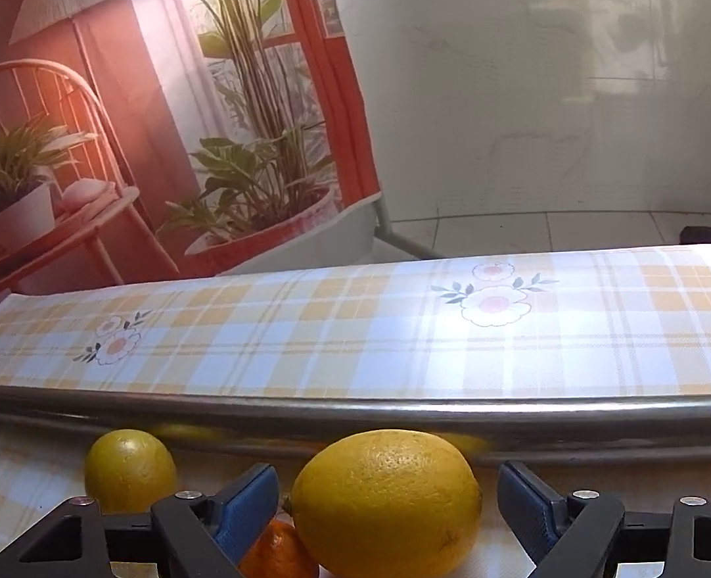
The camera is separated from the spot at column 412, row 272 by 0.32 m.
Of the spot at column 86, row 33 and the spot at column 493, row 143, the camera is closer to the spot at column 86, row 33.
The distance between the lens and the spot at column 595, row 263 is 0.28 m.
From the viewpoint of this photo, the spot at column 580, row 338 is 0.23 m away.
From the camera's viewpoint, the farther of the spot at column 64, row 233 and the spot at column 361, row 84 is the spot at column 361, row 84.
